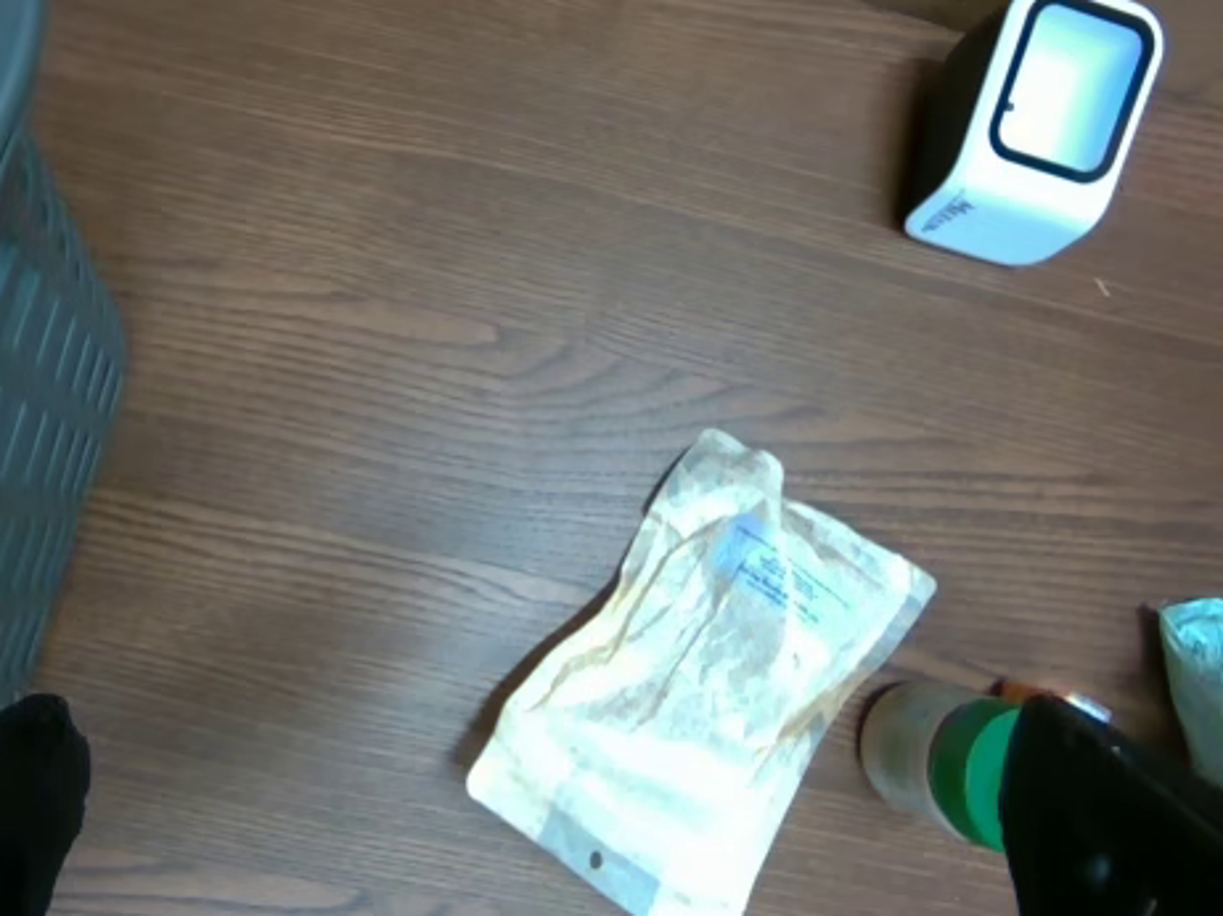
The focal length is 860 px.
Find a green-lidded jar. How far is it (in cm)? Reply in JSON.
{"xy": [914, 755], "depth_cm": 40.0}
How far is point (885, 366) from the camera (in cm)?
48.6
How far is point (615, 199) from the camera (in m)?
0.48
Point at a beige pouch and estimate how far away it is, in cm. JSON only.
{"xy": [663, 726], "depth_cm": 41.3}
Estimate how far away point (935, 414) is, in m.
0.49
